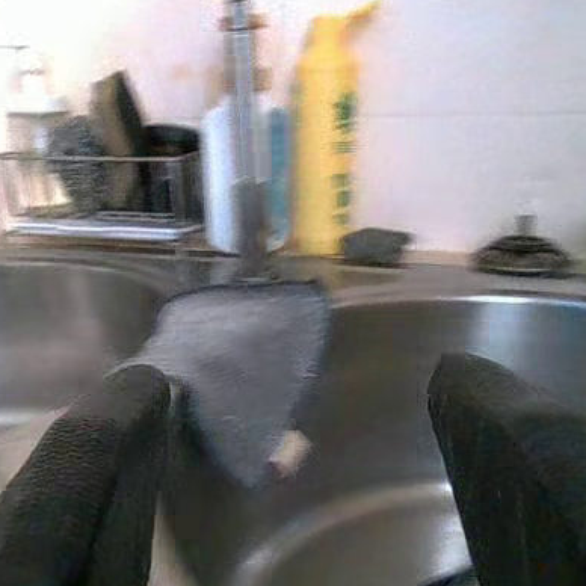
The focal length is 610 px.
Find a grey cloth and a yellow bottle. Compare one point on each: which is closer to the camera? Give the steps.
Grey cloth: pixel (239, 354), depth ≈ 36.6 cm
Yellow bottle: pixel (325, 127), depth ≈ 48.4 cm
Comparison: 36.6 < 48.4
Closer to the camera: grey cloth
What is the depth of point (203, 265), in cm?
51.5
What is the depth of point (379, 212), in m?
0.526
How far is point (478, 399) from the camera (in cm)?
8.3
